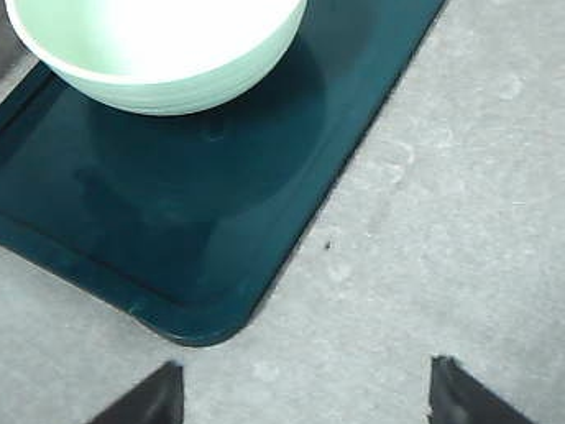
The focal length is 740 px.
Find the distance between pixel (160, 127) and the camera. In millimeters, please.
I'd estimate 353 millimeters.
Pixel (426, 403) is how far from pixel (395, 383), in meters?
Around 0.014 meters.
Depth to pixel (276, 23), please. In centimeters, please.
The depth is 29.5 centimeters.
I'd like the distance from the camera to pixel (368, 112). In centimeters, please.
It's about 33.8 centimeters away.
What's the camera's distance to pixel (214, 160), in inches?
Roughly 13.4 inches from the viewpoint.
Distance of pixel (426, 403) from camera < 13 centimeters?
no
